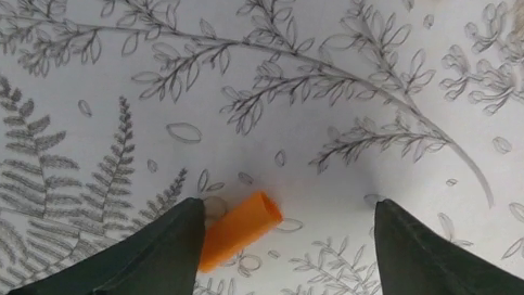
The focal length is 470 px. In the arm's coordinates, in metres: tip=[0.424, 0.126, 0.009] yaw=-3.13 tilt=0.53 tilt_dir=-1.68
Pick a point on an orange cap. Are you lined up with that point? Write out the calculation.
Orange cap: at (254, 218)
Going straight down, the gripper lands at: (286, 201)
Gap right in the image ≈ -0.011 m
Gap up in the image ≈ -0.003 m
Image right, in the arm's axes = (cos(yaw), sin(yaw)) = (cos(-3.13), sin(-3.13)) = (-1.000, -0.012)
Image up, in the arm's axes = (-sin(yaw), cos(yaw)) = (0.012, -1.000)
Move = gap right × image right + gap up × image up = -0.011 × (-1.000, -0.012) + (-0.003) × (0.012, -1.000) = (0.011, 0.003) m
Target = tip + move = (0.424, 0.126) + (0.011, 0.003) = (0.435, 0.129) m
Distance to move = √(0.011² + 0.003²) = 0.011 m
Lined up (within 0.02 m)? 0.011 < 0.02, so yes
